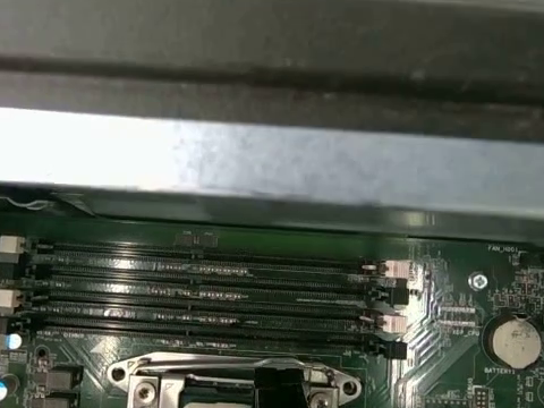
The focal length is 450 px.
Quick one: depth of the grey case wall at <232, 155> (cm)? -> Close to 3.9 centimetres.
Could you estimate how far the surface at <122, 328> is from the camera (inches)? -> Around 7.0 inches.
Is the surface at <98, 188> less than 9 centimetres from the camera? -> yes
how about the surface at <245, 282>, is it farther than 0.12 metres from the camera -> yes
